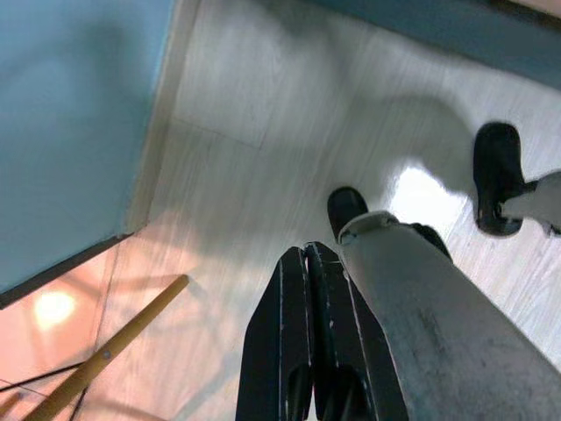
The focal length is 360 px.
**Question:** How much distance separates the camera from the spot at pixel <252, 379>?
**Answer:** about 6.4 centimeters

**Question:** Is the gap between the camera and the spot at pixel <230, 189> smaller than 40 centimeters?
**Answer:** nope

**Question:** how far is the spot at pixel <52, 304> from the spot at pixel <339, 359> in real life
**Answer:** about 81.4 centimeters

